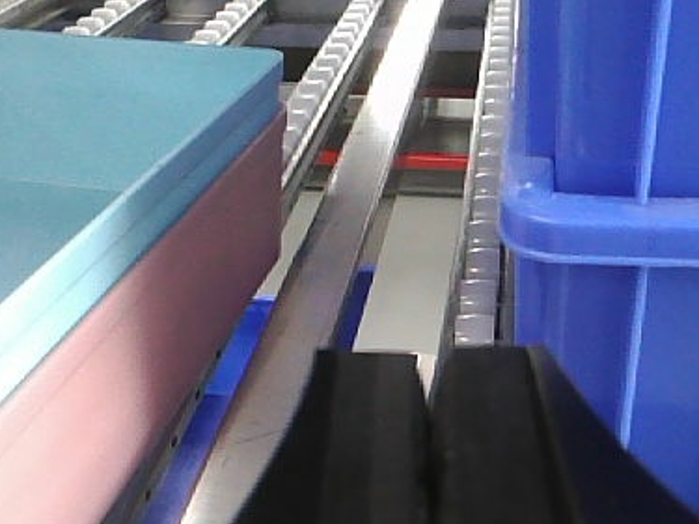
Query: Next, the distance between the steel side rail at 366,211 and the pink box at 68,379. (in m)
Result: About 0.30 m
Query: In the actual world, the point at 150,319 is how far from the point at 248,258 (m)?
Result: About 0.11 m
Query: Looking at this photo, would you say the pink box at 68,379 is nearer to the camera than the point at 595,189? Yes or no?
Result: No
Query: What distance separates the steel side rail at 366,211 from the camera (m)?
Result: About 0.61 m
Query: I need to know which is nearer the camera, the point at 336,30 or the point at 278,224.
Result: The point at 278,224
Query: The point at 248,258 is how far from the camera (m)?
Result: About 0.50 m
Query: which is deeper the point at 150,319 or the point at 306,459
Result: The point at 150,319
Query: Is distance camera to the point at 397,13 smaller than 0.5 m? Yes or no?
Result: No
